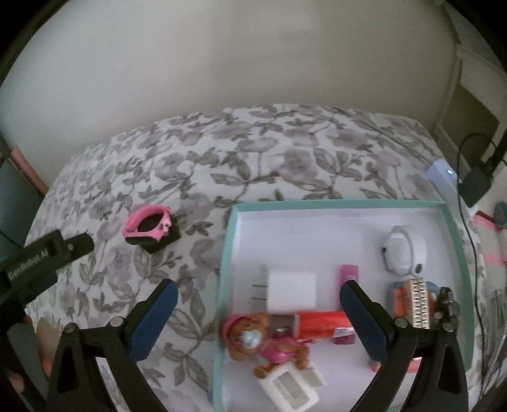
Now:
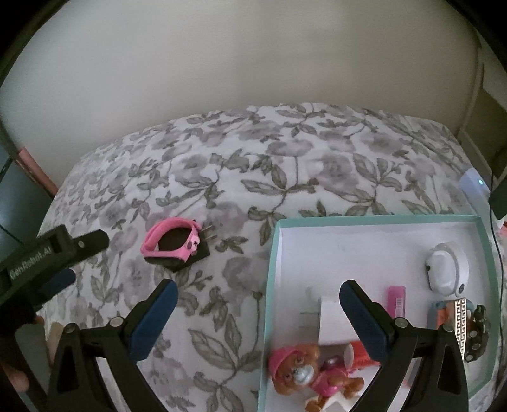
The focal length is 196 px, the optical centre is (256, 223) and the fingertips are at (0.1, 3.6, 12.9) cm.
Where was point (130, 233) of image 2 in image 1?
[115, 223]
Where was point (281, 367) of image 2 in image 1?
[231, 331]
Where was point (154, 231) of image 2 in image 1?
[134, 216]
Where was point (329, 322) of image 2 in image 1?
[277, 294]
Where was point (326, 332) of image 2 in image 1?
[275, 302]
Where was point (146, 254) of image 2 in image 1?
[126, 235]
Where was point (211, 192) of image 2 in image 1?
[185, 184]
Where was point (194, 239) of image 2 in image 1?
[165, 222]
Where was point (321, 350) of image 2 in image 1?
[271, 320]
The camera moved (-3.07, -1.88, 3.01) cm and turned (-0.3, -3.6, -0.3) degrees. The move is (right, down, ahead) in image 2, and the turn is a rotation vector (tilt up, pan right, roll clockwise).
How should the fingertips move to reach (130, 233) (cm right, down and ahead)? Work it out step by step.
Same point in image 1: (115, 223)
Lens distortion: too large to triangulate
Estimated depth ≈ 26.0 cm
Right of the camera ≈ -19.8 cm
Down from the camera ≈ 1.6 cm
From the fingertips = (right, down, depth) − fingertips = (-19.8, 1.6, 26.0) − (0.1, 3.6, 12.9) = (-19.9, -2.0, 13.1) cm
Would closing now pinch that exact spot? no
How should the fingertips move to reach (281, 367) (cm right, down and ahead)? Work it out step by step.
Same point in image 1: (231, 331)
Lens distortion: too large to triangulate
Estimated depth ≈ 11.8 cm
Right of the camera ≈ 1.9 cm
Down from the camera ≈ 11.0 cm
From the fingertips = (right, down, depth) − fingertips = (1.9, 11.0, 11.8) − (0.1, 3.6, 12.9) = (1.8, 7.4, -1.1) cm
Would closing now pinch that exact spot? no
